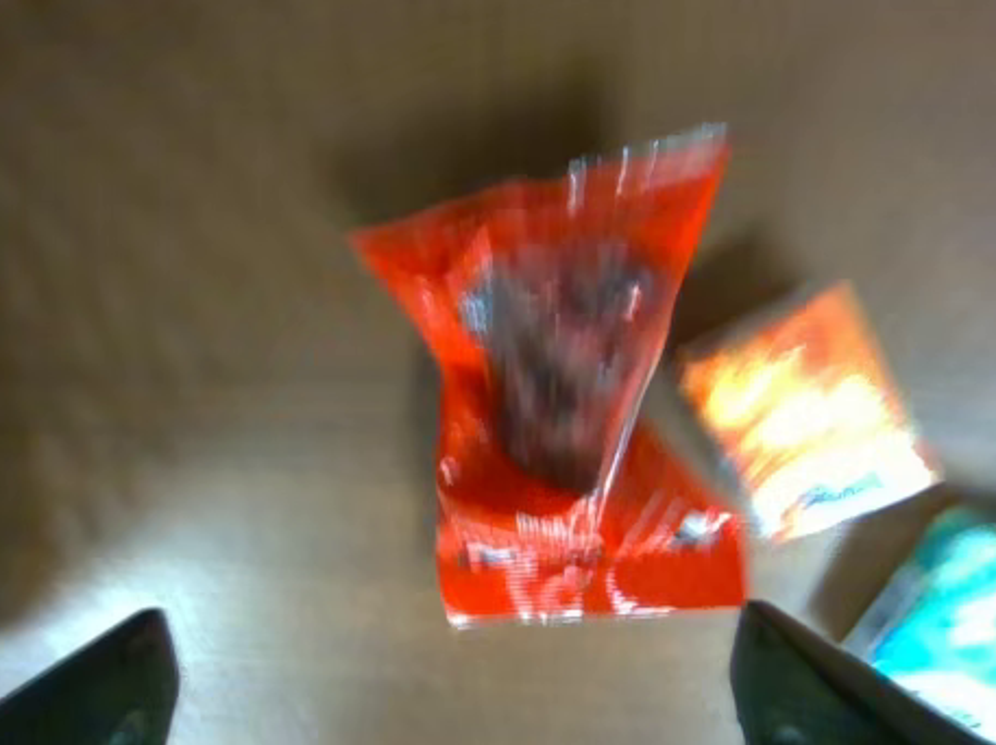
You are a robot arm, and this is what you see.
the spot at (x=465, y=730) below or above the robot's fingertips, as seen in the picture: below
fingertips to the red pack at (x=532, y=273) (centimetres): 2.3 to the right, 1.0 up, 13.8 forward
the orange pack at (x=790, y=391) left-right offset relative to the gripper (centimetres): 10.6 to the right
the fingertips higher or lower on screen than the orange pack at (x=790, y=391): lower
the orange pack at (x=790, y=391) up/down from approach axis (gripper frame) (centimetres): 2.7 down
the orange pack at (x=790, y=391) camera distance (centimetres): 22.6
